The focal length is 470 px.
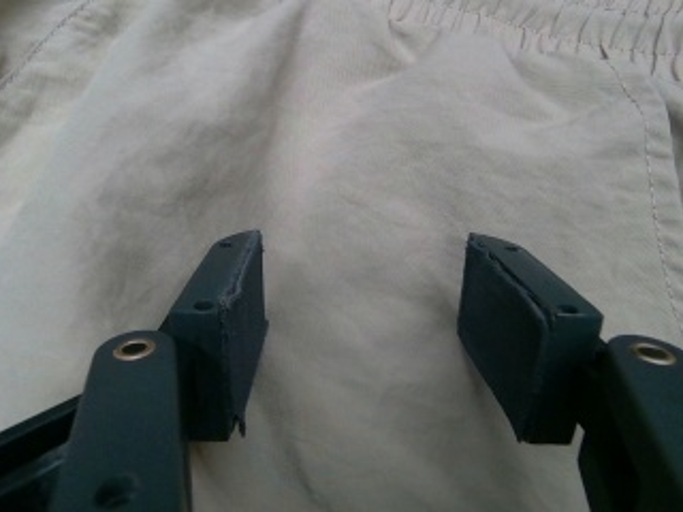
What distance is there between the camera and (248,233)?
4.44 inches

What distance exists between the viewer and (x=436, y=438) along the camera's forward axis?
0.339ft

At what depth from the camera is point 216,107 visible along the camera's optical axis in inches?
6.40

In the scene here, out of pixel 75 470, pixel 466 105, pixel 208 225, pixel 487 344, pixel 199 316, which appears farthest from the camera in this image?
pixel 466 105

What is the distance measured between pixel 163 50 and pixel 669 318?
0.622 feet

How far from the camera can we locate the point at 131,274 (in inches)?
5.19

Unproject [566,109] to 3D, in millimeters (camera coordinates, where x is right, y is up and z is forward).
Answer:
(84, 55, 176)

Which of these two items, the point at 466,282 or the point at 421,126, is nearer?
the point at 466,282

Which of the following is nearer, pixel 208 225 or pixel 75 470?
pixel 75 470

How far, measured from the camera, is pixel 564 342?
7.3cm

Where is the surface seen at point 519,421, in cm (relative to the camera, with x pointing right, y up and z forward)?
(3.1, -2.9, 8.1)

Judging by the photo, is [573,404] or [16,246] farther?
[16,246]

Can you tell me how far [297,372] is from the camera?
0.373 feet

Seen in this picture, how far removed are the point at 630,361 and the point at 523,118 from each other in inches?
4.94

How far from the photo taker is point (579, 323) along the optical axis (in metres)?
0.072

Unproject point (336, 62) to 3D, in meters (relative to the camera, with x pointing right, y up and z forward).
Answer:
(-0.002, 0.075, 0.180)

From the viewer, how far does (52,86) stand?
17.7 cm

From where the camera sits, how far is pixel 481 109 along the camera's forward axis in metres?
0.171

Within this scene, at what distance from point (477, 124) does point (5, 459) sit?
16.0 cm

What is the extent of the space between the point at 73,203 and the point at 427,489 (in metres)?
0.127

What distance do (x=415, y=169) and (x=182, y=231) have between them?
0.078 meters

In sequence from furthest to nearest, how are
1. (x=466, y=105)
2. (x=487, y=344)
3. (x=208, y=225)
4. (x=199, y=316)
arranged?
(x=466, y=105)
(x=208, y=225)
(x=487, y=344)
(x=199, y=316)

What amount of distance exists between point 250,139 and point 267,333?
0.076 meters
